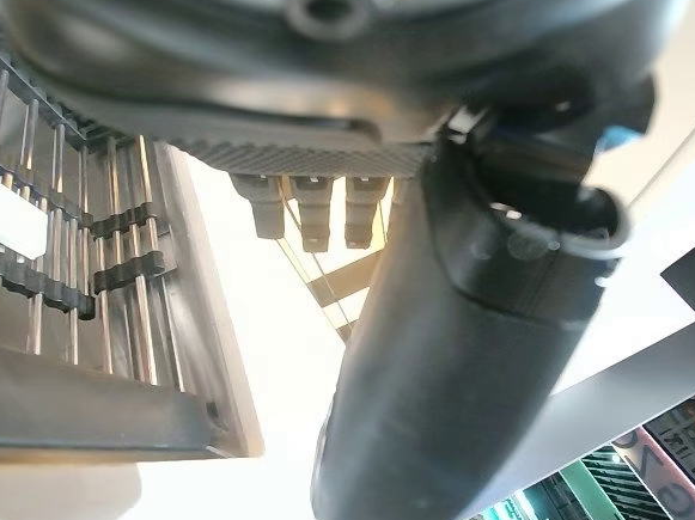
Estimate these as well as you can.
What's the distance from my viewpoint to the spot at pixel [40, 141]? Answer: roughly 329 mm
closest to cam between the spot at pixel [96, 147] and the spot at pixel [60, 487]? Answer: the spot at pixel [60, 487]
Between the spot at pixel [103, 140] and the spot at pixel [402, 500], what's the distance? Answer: roughly 459 mm
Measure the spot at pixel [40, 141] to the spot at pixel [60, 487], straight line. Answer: roughly 345 mm
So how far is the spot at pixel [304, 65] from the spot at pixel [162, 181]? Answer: roughly 344 mm
